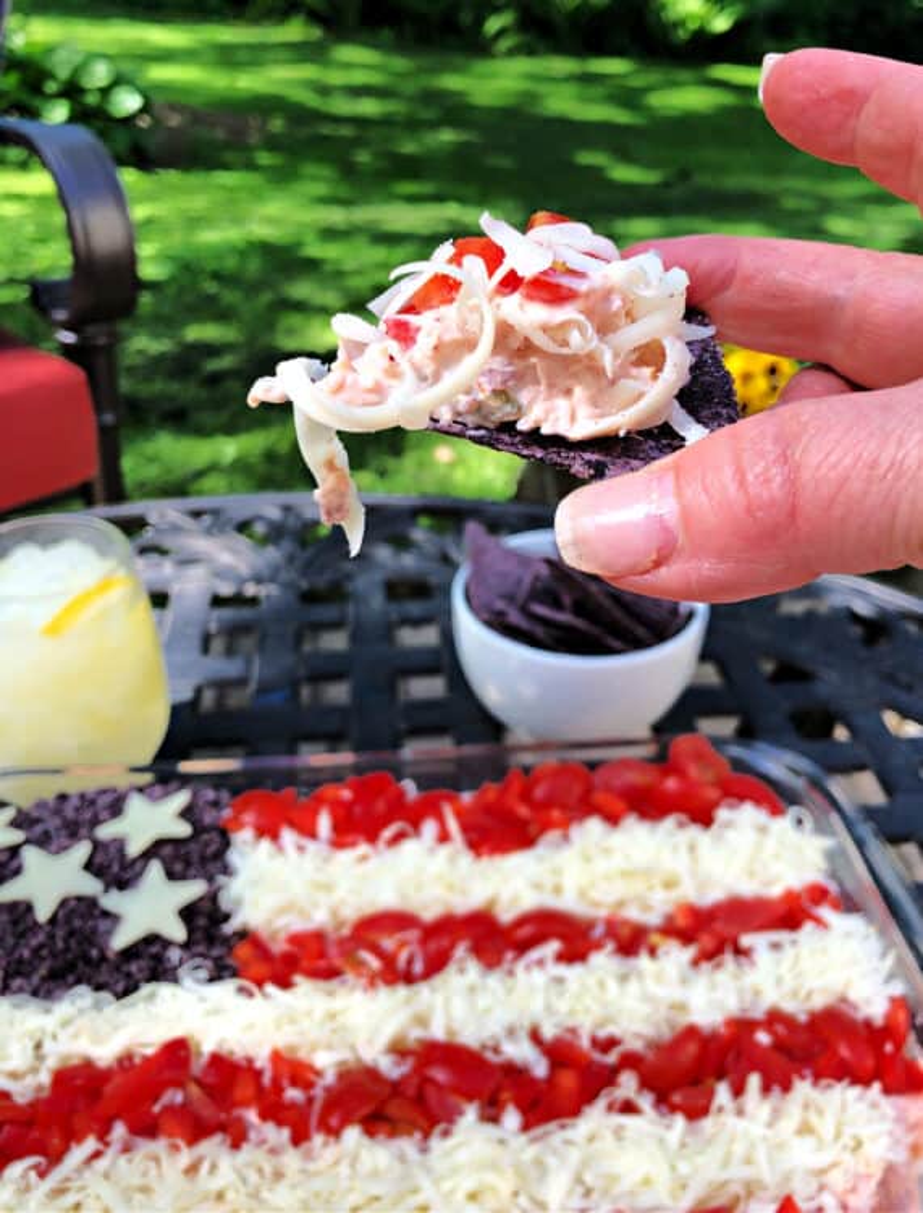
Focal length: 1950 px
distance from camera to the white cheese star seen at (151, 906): 27.3 inches
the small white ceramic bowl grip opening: 3.5 inches
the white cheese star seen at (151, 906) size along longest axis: 1.5 inches
